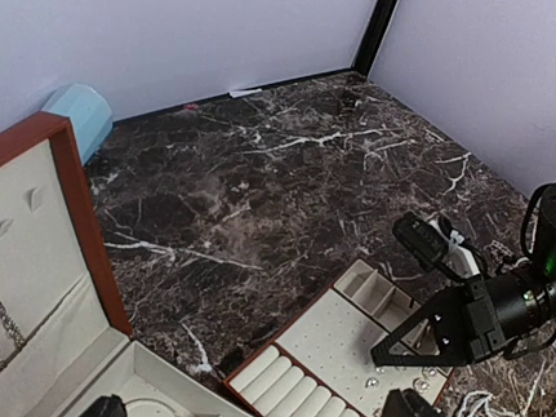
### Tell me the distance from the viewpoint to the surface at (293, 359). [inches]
About 14.3 in.

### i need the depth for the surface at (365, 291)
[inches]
17.2 in or so.

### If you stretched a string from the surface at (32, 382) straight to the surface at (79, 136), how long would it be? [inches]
Approximately 11.1 in.

